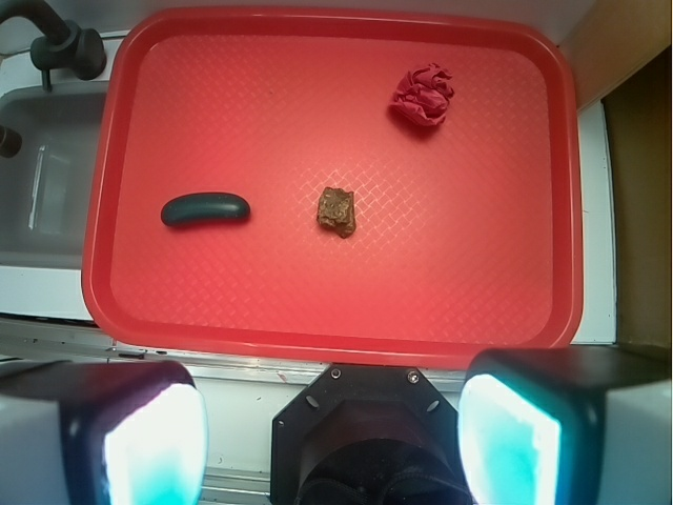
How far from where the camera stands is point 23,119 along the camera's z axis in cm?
31.3

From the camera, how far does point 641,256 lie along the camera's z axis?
0.267 metres

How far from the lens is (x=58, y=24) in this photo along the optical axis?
0.263 m

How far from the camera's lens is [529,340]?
0.926 ft

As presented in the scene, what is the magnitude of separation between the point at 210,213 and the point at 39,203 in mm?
175

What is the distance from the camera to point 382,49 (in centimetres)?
30.9

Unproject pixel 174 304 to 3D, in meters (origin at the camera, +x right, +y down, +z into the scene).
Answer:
(-0.125, 0.040, 0.294)

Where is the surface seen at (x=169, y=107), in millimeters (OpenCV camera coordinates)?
(-137, -136, 309)

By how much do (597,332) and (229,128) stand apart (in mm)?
372

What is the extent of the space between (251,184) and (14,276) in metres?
0.240

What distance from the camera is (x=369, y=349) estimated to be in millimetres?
273

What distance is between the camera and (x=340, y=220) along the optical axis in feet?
0.912

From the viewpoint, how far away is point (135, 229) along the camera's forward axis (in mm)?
300

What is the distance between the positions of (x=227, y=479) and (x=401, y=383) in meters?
0.166

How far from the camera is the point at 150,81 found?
1.020 ft

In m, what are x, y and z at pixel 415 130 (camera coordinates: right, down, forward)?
(0.085, -0.111, 0.302)

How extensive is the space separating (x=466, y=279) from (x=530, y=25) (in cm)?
24.0

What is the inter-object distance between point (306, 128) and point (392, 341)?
19.7 cm
